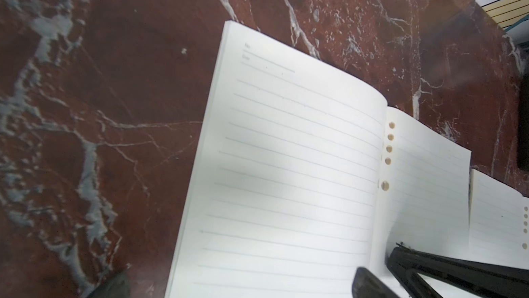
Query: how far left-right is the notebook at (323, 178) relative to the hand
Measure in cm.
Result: right by 5.8 centimeters
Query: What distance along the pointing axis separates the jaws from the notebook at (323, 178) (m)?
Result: roughly 0.071 meters
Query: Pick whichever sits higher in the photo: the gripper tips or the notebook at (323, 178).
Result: the notebook at (323, 178)
